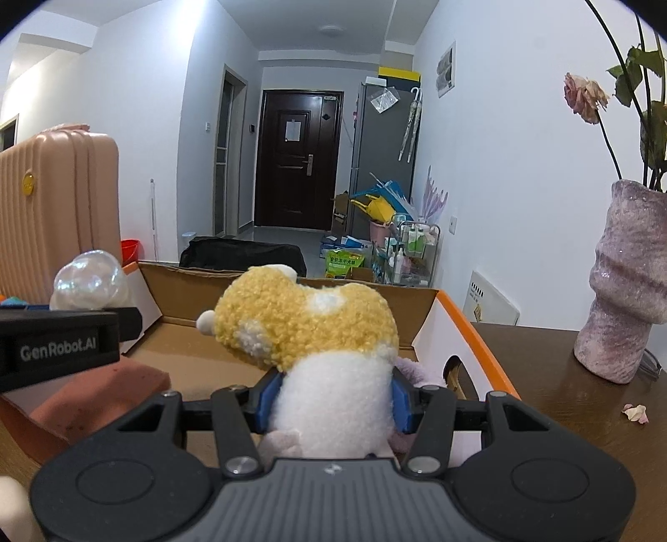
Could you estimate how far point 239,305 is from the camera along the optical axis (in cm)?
14.5

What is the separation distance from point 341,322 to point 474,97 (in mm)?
1636

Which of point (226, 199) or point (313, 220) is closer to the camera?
point (226, 199)

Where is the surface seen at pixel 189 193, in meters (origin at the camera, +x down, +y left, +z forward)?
(-0.987, 1.327, 2.499)

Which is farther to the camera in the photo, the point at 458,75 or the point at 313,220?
the point at 313,220

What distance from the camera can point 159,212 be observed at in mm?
2303

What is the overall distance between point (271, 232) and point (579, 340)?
4352 mm

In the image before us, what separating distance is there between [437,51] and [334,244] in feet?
6.544

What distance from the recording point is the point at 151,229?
7.745 feet

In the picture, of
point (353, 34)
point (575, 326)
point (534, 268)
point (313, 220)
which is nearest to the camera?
point (575, 326)

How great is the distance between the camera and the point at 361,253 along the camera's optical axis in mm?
2573

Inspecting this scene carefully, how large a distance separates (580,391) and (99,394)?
1.461 feet

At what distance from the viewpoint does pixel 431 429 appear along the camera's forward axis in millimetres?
72

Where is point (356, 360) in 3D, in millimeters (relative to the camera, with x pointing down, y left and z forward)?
(24, -9, 124)

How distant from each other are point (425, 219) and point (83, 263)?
6.890 ft

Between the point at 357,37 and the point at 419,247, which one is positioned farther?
the point at 357,37

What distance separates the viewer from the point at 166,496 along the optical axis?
1.64 inches

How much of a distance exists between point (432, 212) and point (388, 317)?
197.1 centimetres

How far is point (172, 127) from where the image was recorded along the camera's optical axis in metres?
2.010

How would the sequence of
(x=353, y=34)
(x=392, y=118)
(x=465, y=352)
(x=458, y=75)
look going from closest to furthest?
(x=465, y=352)
(x=458, y=75)
(x=392, y=118)
(x=353, y=34)

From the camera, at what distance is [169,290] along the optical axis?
0.304 m

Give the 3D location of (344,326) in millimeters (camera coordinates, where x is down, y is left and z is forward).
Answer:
(11, -4, 133)

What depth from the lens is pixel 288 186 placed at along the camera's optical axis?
4298mm
